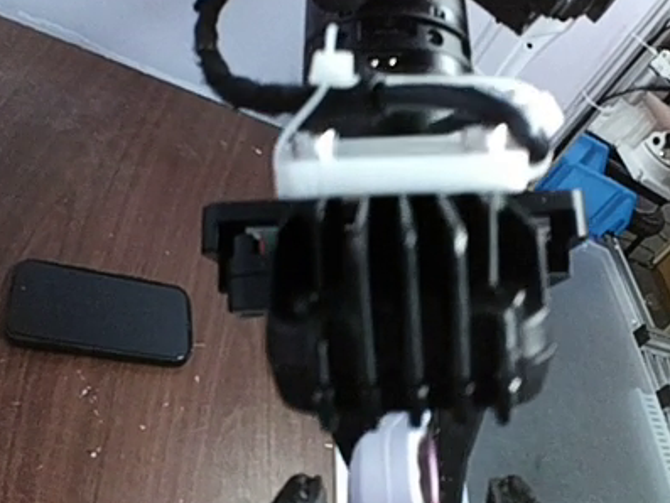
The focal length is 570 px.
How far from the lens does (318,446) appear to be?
44.9cm

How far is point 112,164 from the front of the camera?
1.785ft

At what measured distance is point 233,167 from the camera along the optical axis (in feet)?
2.067

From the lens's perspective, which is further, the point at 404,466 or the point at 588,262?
the point at 588,262

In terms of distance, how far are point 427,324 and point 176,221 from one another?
0.507 meters

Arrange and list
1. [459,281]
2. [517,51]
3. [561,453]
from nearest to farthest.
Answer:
[459,281]
[561,453]
[517,51]

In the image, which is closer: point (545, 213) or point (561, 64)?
point (545, 213)

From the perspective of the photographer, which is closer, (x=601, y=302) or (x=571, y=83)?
(x=571, y=83)

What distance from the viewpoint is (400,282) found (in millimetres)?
61

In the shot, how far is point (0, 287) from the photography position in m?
0.404

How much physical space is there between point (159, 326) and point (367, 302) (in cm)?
41.5

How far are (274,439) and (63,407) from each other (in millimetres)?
165

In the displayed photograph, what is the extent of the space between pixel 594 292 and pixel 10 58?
2.848 feet

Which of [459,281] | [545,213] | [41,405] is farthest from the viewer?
[41,405]

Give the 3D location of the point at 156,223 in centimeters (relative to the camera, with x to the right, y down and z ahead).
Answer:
(-17.1, -2.5, 52.5)

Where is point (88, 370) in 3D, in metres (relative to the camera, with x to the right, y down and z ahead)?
(-0.187, 0.091, 0.400)

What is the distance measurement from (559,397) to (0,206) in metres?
0.618

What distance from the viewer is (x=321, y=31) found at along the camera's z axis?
0.560ft

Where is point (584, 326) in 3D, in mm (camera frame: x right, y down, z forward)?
(346, 110, 738)

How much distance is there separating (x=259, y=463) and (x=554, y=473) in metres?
0.314

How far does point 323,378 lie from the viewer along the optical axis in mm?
62

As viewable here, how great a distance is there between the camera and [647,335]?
2.520ft

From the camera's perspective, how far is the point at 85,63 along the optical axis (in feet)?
2.039
